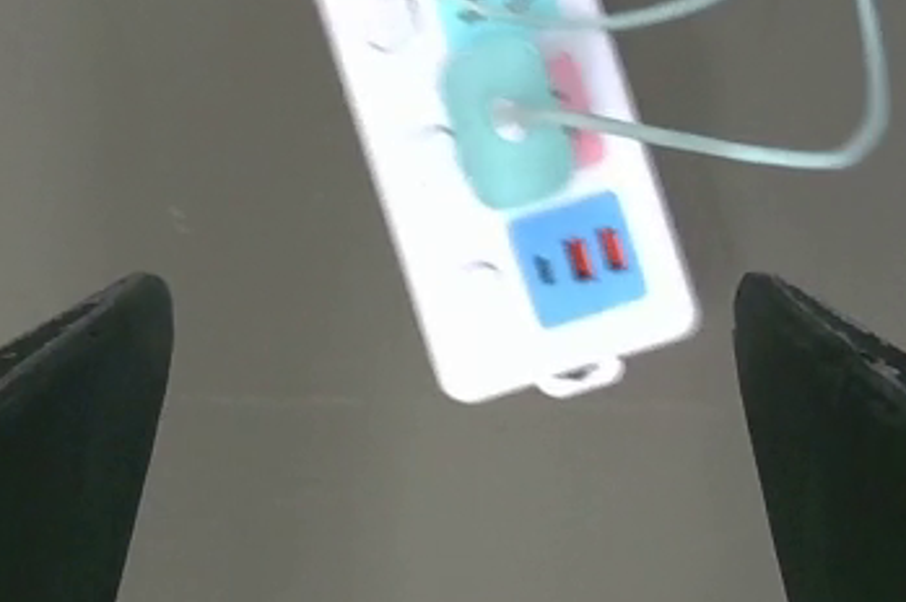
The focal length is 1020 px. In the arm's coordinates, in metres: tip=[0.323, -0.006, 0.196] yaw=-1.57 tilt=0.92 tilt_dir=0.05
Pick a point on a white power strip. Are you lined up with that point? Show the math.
White power strip: at (538, 294)
Spot straight below the gripper: (492, 246)
Offset right in the image ≈ 0.014 m
Offset up in the image ≈ -0.014 m
Image right, in the arm's axes = (cos(yaw), sin(yaw)) = (cos(-1.57), sin(-1.57)) = (0.001, -1.000)
Image up, in the arm's axes = (-sin(yaw), cos(yaw)) = (1.000, 0.001)
Move = offset right × image right + offset up × image up = 0.014 × (0.001, -1.000) + (-0.014) × (1.000, 0.001) = (-0.014, -0.014) m
Goal = tip + move = (0.323, -0.006) + (-0.014, -0.014) = (0.309, -0.020) m
Distance to move = √((-0.014)² + (-0.014)²) = 0.01980 m
Lined up (within 0.02 m)? 0.01980 < 0.02, so yes
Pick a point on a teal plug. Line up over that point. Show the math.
Teal plug: at (515, 164)
Spot straight below the gripper: (492, 246)
Offset right in the image ≈ 0.007 m
Offset up in the image ≈ 0.024 m
Image right, in the arm's axes = (cos(yaw), sin(yaw)) = (cos(-1.57), sin(-1.57)) = (0.001, -1.000)
Image up, in the arm's axes = (-sin(yaw), cos(yaw)) = (1.000, 0.001)
Move = offset right × image right + offset up × image up = 0.007 × (0.001, -1.000) + 0.024 × (1.000, 0.001) = (0.024, -0.007) m
Goal = tip + move = (0.323, -0.006) + (0.024, -0.007) = (0.347, -0.013) m
Distance to move = √(0.024² + (-0.007)²) = 0.025 m
Lined up already (within 0.02 m)? 0.025 ≥ 0.02, so no
